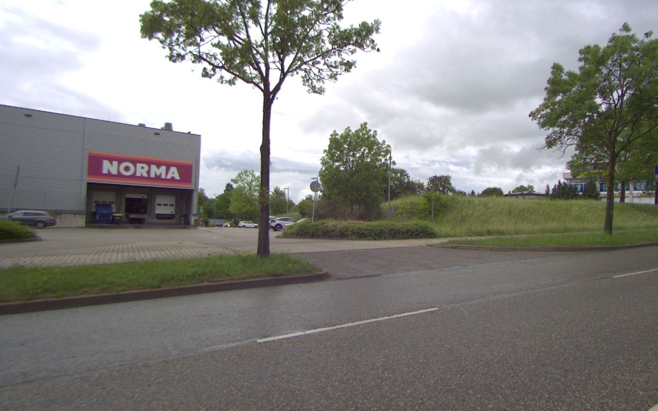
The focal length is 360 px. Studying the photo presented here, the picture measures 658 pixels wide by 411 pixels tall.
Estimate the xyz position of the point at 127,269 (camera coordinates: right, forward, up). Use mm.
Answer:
(-4182, 7604, -1276)

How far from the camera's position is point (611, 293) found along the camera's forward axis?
6.41m

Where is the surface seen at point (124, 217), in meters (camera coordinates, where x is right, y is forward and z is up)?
(-28.68, 51.22, -1.61)

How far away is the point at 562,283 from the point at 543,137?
16662 mm

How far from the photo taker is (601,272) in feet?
28.6

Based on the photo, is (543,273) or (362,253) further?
(362,253)

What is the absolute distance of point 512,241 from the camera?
14.3 metres

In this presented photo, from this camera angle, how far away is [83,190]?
145 feet

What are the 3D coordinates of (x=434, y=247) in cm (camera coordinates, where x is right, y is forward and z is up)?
(390, 1323, -146)

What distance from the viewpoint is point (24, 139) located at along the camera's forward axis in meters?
41.2

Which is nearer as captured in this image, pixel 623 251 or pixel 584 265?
pixel 584 265

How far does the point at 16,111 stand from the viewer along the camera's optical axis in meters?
40.9

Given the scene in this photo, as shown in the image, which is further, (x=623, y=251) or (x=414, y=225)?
(x=414, y=225)

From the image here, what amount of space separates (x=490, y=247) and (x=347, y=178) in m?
10.1

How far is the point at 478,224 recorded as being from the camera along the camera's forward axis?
20803 millimetres

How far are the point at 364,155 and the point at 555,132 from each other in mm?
11891

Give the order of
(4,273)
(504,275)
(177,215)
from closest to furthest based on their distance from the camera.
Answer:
(4,273) → (504,275) → (177,215)

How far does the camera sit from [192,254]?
9.58 metres

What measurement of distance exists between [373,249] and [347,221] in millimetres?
5450

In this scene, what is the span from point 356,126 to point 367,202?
4.73 m

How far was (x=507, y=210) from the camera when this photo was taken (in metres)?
26.9

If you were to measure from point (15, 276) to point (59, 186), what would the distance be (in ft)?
147

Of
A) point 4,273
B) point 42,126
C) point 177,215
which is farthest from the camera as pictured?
point 177,215
